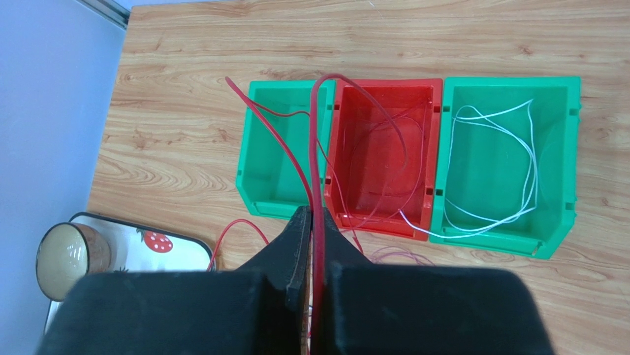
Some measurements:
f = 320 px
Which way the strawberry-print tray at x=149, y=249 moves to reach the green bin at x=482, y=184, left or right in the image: right.
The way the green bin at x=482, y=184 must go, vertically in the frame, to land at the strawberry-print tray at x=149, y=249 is down.
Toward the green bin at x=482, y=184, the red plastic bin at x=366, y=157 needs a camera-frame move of 13.2 cm right, 3.6 cm down and 5.3 cm back.
